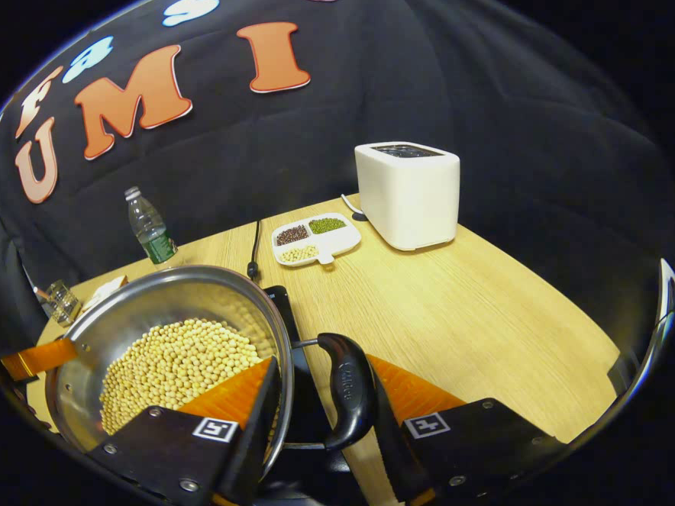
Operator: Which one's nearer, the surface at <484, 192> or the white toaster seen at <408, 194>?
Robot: The white toaster seen at <408, 194>.
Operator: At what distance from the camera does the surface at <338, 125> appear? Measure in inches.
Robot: 23.3 in.
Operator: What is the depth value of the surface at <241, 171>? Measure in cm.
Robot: 58.2 cm.
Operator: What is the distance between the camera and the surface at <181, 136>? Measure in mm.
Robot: 467 mm.
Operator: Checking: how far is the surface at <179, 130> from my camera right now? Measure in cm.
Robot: 45.5 cm.
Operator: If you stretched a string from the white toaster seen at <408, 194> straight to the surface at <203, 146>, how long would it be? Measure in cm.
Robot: 53.4 cm.
